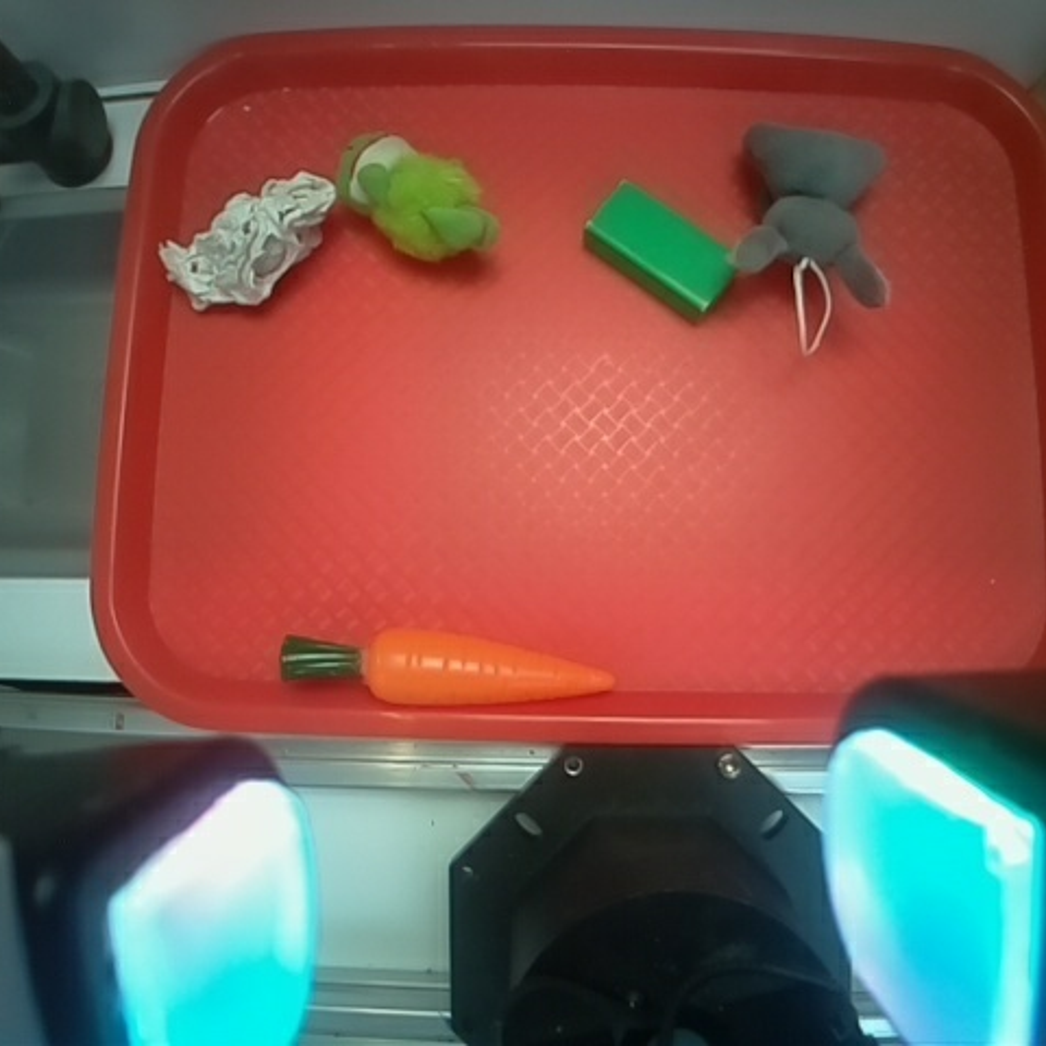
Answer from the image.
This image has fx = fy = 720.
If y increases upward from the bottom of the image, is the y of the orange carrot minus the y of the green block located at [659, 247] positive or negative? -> negative
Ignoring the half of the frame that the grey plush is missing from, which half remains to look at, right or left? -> right
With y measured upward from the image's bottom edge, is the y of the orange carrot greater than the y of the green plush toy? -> no
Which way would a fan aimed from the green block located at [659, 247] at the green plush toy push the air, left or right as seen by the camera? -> left
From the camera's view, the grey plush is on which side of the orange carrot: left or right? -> right
